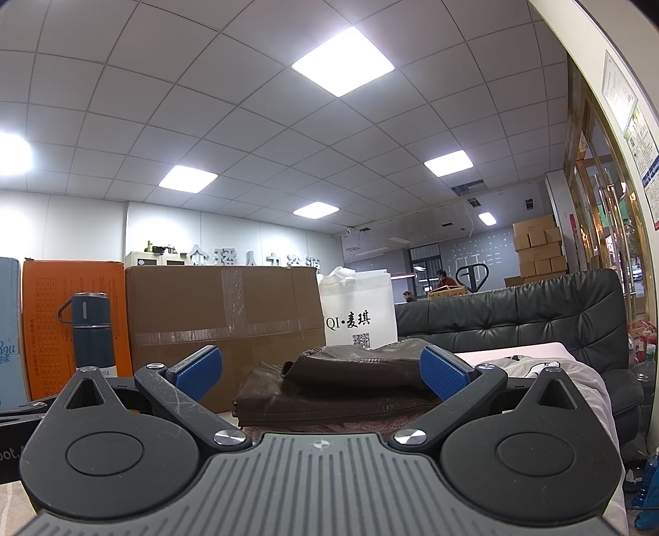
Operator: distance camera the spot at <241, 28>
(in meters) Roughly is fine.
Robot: Approximately 1.41 meters
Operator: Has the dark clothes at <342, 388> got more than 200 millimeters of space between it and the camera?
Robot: Yes
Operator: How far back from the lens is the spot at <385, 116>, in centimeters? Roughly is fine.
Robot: Approximately 259 centimeters
